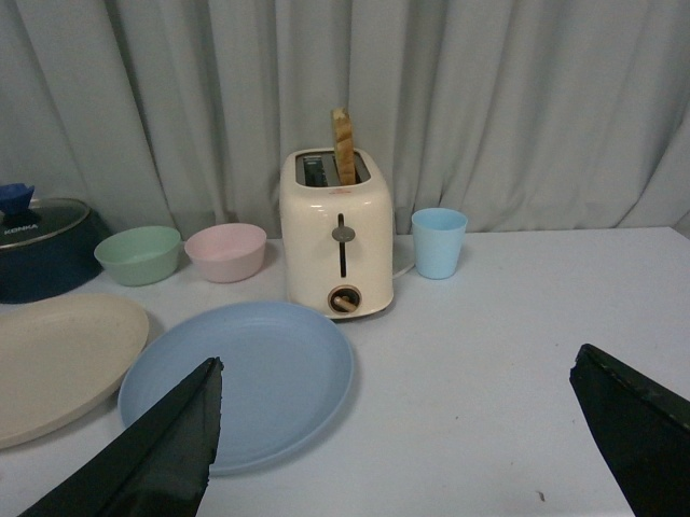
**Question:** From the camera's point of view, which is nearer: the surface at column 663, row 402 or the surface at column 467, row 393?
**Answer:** The surface at column 663, row 402.

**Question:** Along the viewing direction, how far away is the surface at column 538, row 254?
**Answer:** 26.6 inches.

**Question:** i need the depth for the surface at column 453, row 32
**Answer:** 21.4 inches.

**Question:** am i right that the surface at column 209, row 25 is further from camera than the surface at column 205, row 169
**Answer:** No.

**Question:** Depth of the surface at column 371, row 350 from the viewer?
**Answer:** 19.5 inches.

